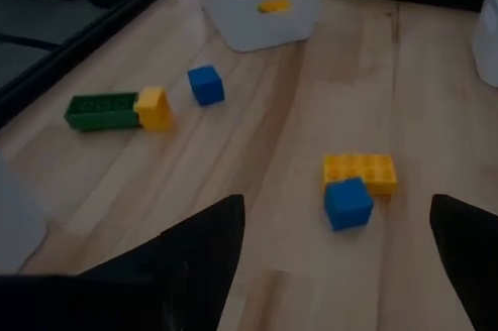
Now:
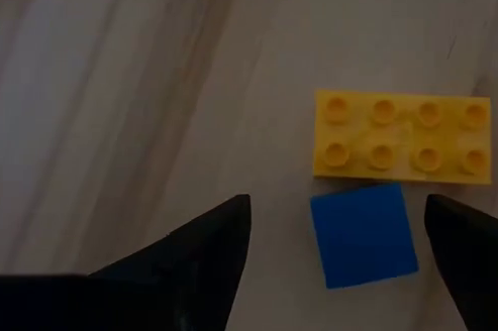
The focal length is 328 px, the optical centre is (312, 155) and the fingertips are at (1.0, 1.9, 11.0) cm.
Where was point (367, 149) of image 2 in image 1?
[346, 170]
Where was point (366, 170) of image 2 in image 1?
[347, 177]
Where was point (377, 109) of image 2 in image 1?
[347, 159]
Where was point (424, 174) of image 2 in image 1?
[370, 178]
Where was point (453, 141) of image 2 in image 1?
[379, 167]
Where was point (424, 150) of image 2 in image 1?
[368, 169]
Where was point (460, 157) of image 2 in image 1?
[382, 172]
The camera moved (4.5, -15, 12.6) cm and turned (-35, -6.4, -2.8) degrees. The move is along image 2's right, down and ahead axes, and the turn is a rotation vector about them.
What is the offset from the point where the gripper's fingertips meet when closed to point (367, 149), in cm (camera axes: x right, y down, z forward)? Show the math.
Same point in image 1: (346, 170)
Lens distortion: small
Corrected for the turn = (346, 170) rotated by (35, 6.4, 2.8) degrees = (399, -52)
Parallax in y = -52 − 149 = -201 px
Pixels from centre = -52 − 155 = -207 px
Depth = (focal length × move down − pixels from centre × move ahead) ÷ parallax = (328 × (-15) − (-207) × 12.6) ÷ (-201) = (-4920 − (-2608.2)) ÷ (-201) = -2311.8 ÷ (-201) = 11.5 cm
Right of the camera = (x − centre x) × depth ÷ focal length = (367 − 312) × 11.5 ÷ 328 = 1.9 cm
Down from the camera = (y − centre y) × depth ÷ focal length = (149 − 155) × 11.5 ÷ 328 = -0.2 cm
From the fingertips = (right, down, depth) − fingertips = (1.9, -0.2, 11.5) − (1.0, 1.9, 11.0) = (0.9, -2.1, 0.5) cm
Would closing now pinch that exact spot? maybe
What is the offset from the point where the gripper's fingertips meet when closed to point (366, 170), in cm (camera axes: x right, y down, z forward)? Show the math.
Same point in image 1: (347, 177)
Lens distortion: small
Corrected for the turn = (347, 177) rotated by (35, 6.4, 2.8) degrees = (399, -42)
Parallax in y = -42 − 170 = -212 px
Pixels from centre = -42 − 155 = -197 px
Depth = (focal length × move down − pixels from centre × move ahead) ÷ parallax = (328 × (-15) − (-197) × 12.6) ÷ (-212) = (-4920 − (-2482.2)) ÷ (-212) = -2437.8 ÷ (-212) = 11.5 cm
Right of the camera = (x − centre x) × depth ÷ focal length = (366 − 312) × 11.5 ÷ 328 = 1.9 cm
Down from the camera = (y − centre y) × depth ÷ focal length = (170 − 155) × 11.5 ÷ 328 = 0.5 cm
From the fingertips = (right, down, depth) − fingertips = (1.9, 0.5, 11.5) − (1.0, 1.9, 11.0) = (0.9, -1.4, 0.5) cm
Would closing now pinch that exact spot? maybe
